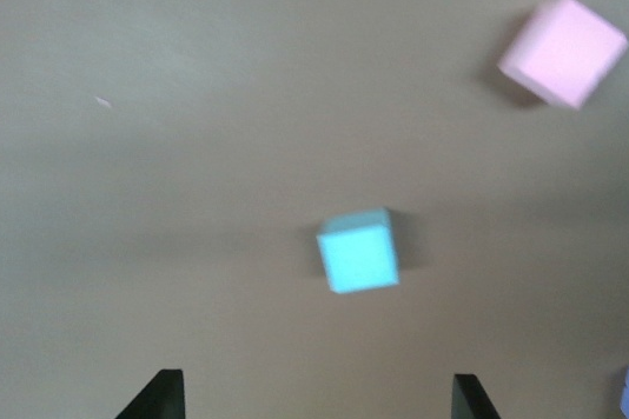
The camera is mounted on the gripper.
Q: Would panning the wrist camera slightly right bring the pink block near (568, 47) nearer the image centre?
A: Yes.
Q: Which side of the light blue block near (356, 241), right or left in the camera view, faces away from the pink block near (568, 47)?
A: Left.
